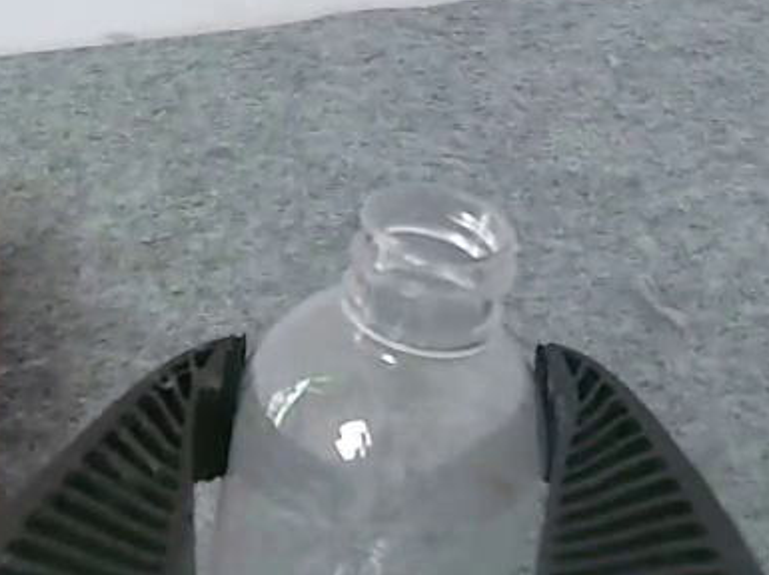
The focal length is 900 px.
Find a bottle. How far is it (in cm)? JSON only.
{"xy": [376, 524], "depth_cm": 11.9}
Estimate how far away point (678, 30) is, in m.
0.508
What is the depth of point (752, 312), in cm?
35.3
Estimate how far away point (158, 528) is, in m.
0.092
